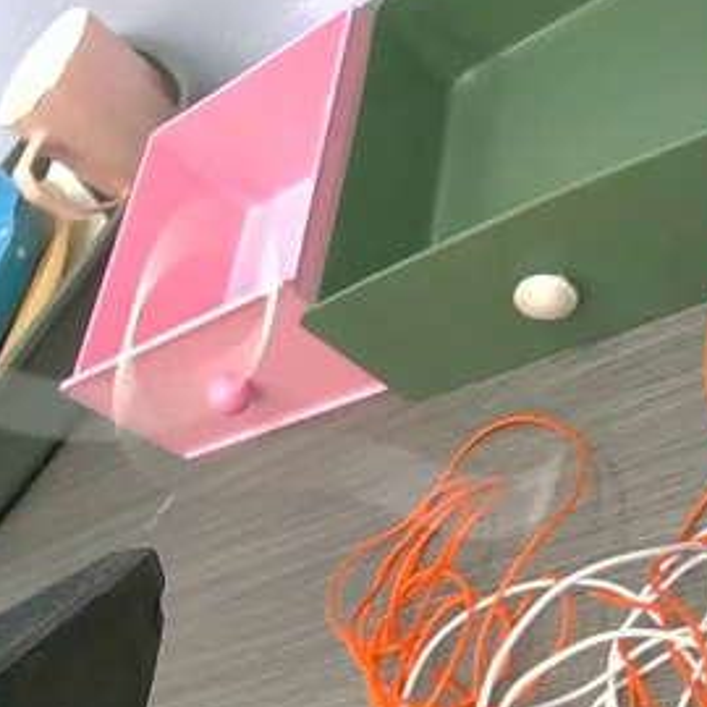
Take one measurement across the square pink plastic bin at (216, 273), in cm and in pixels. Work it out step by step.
Real span ~ 18.2 cm
Opposite edges: (211, 96), (226, 444)
Span in pixels = sqrt((226 - 211)**2 + (444 - 96)**2) = 348 px
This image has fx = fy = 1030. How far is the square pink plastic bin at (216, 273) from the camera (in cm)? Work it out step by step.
Distance = focal length * real span / span in pixels = 1030 * 18.2 / 348 = 53.9 cm
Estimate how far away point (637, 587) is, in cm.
31.8
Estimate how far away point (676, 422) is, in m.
0.34
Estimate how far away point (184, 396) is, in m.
0.46
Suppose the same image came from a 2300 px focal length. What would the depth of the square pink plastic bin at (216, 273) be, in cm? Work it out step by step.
Distance = focal length * real span / span in pixels = 2300 * 18.2 / 348 = 120.3 cm
